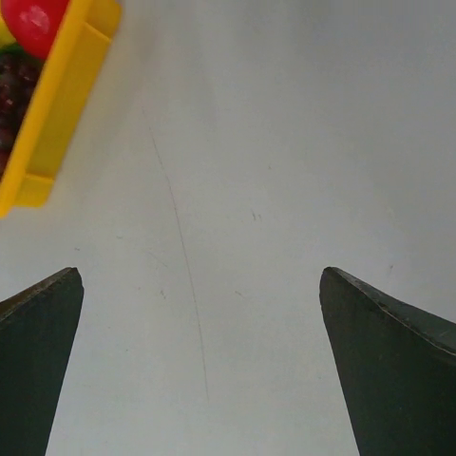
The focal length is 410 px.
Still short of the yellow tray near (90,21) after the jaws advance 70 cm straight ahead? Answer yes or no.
No.
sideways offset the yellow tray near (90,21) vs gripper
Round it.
Left: 10 cm.
